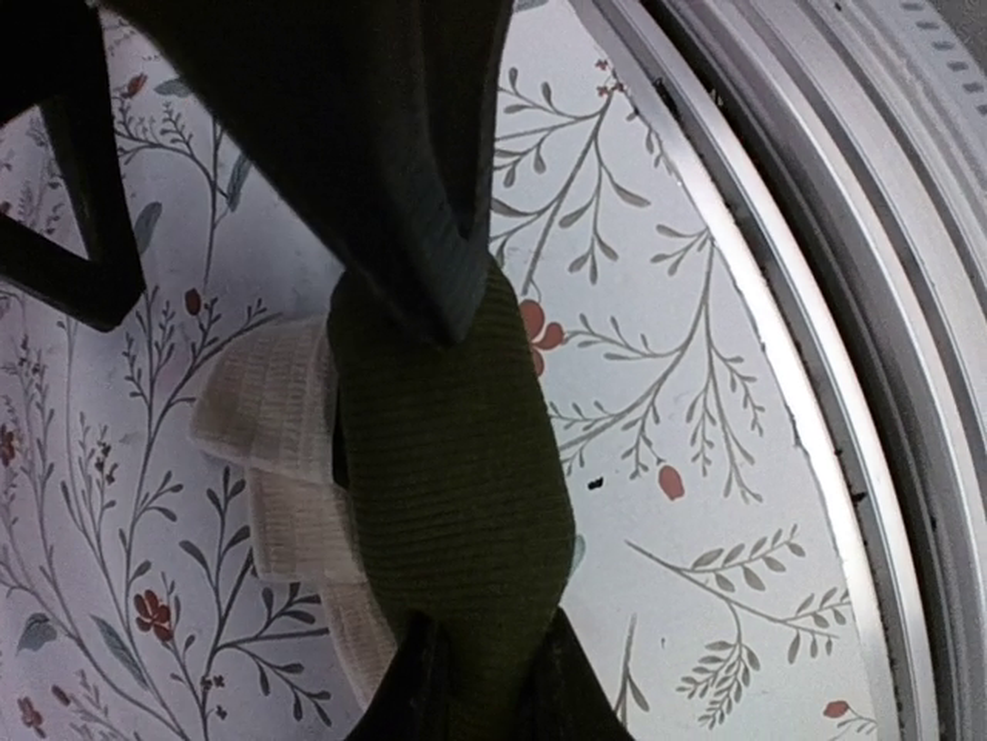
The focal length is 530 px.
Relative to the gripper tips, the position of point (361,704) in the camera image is lower.
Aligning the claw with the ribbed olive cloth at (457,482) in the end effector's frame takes 1 centimetre to the left and 3 centimetres up.
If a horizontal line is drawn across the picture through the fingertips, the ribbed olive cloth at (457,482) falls above it.
